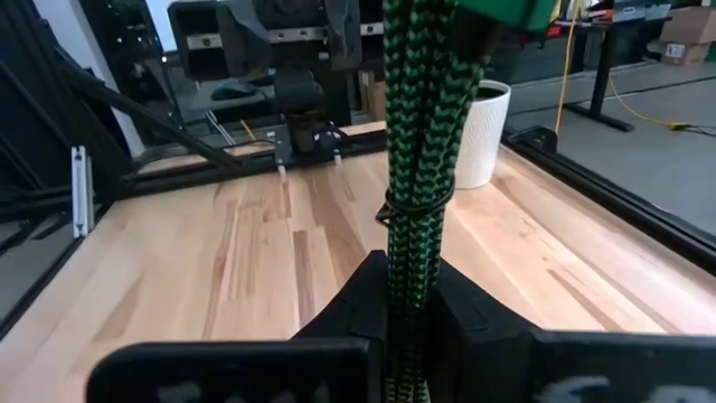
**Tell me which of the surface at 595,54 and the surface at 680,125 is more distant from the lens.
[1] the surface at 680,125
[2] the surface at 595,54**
2

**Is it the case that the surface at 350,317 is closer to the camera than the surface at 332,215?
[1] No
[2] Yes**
2

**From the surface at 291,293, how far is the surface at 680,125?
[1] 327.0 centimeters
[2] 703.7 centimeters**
1

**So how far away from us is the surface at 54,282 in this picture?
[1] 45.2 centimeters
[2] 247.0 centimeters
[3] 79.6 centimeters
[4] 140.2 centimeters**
1

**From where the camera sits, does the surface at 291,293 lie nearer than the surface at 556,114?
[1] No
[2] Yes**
2

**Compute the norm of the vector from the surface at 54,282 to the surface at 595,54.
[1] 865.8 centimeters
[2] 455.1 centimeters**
2

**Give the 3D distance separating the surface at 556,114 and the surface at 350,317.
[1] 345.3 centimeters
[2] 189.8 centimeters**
1

